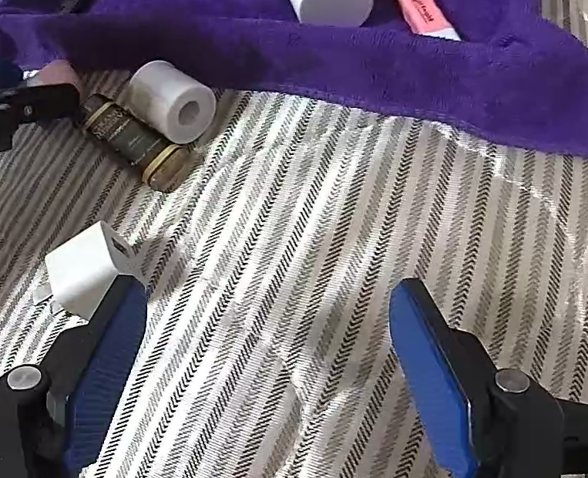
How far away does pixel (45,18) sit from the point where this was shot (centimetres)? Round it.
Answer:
22 centimetres
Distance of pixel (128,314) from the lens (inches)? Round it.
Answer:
4 inches
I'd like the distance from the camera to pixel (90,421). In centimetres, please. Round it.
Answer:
8 centimetres
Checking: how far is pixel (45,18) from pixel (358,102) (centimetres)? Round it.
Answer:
19 centimetres
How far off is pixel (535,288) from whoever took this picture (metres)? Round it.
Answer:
0.15 metres
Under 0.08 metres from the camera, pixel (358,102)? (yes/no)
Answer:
no
